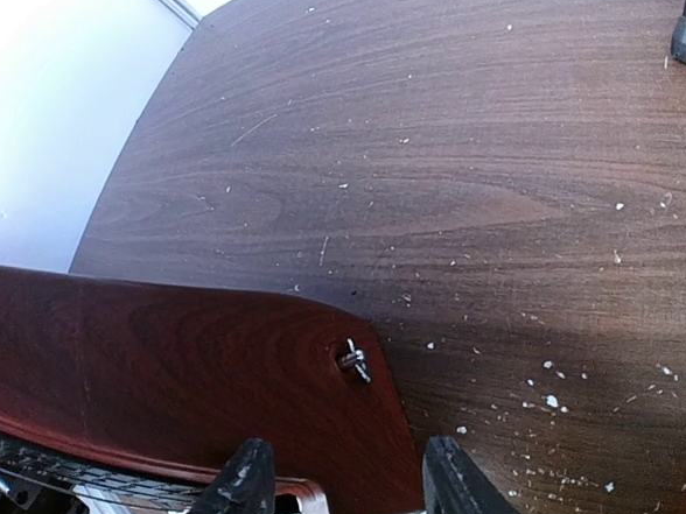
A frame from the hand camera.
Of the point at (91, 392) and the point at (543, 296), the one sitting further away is the point at (543, 296).
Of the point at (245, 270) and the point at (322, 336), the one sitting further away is the point at (245, 270).
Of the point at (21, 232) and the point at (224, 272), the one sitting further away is the point at (21, 232).
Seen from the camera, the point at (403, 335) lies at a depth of 18.7 centimetres.
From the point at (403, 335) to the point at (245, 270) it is 12.8 centimetres.
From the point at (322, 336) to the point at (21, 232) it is 60.1 centimetres.
